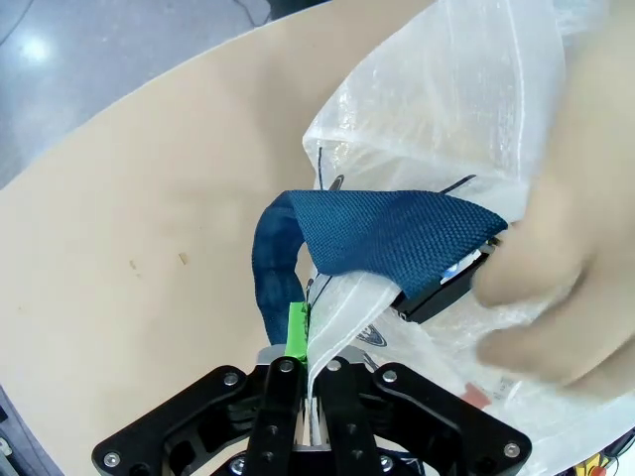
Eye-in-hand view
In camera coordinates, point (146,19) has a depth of 106.6 cm.
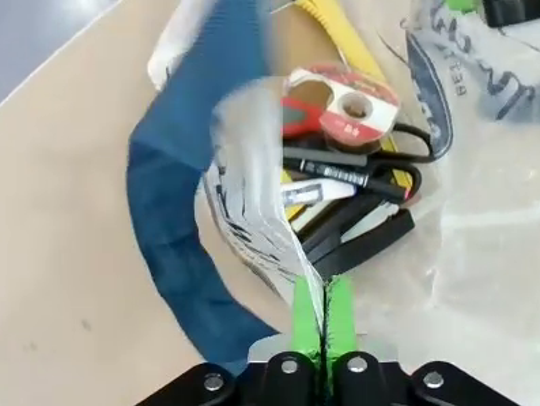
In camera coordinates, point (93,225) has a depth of 40.0 cm.
